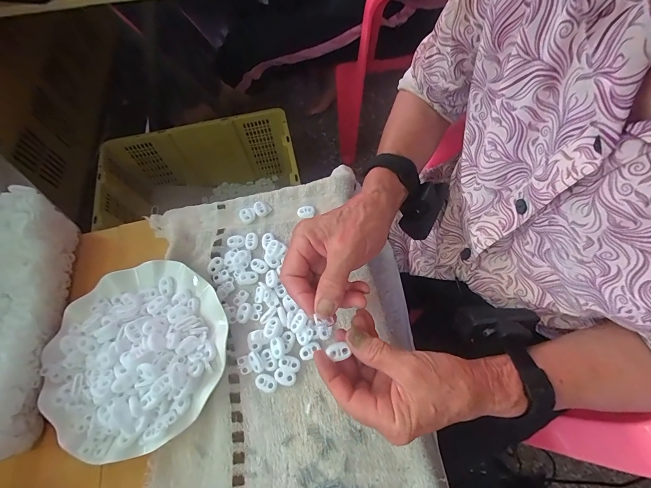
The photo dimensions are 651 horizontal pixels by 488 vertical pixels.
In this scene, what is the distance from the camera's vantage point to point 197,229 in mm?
397

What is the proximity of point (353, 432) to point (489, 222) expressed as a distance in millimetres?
246

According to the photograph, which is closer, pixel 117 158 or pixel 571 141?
pixel 571 141

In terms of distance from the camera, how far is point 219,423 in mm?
302

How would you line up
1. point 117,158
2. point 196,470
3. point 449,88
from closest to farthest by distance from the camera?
point 196,470
point 449,88
point 117,158

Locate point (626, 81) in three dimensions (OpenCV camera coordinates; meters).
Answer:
(0.169, -0.091, 0.176)

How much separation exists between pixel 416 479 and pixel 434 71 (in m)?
0.41

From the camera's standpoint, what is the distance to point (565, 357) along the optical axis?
0.28m

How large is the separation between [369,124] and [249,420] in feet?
3.41

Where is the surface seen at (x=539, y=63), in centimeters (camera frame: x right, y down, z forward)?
(15.4, -13.0, 22.5)

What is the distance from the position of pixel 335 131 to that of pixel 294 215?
0.81 metres

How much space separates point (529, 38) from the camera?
8.82 inches

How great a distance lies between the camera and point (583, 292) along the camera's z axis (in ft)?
0.93

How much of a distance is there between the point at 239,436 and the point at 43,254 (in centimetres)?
28.6

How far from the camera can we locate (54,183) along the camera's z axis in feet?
2.89

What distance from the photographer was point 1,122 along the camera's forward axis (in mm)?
762

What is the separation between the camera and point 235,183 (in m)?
1.02

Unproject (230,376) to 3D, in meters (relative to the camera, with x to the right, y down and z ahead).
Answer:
(-0.096, 0.134, 0.316)

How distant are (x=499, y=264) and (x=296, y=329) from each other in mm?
238

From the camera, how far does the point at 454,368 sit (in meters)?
0.25

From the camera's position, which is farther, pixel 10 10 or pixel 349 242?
pixel 10 10

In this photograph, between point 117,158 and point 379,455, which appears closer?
point 379,455

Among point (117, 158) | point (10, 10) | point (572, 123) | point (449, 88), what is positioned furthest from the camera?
point (117, 158)
